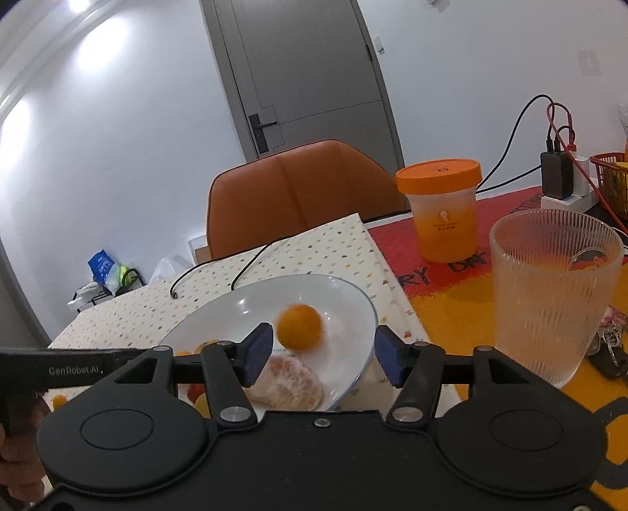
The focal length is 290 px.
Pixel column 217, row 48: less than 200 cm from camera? Yes.
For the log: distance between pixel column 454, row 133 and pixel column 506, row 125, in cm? 33.1 cm.
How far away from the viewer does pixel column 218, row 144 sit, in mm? 1535 mm.
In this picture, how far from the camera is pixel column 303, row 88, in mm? 1456 mm.
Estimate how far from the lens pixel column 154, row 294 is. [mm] 482 mm.
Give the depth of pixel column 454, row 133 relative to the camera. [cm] 98.1 cm.
